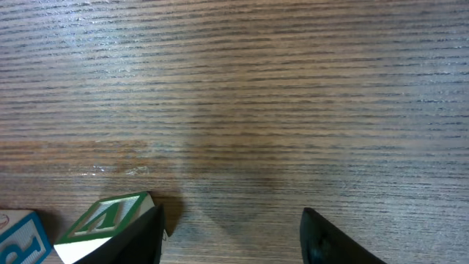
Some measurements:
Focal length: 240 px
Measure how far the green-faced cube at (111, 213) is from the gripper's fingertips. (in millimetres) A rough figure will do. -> 54 mm.
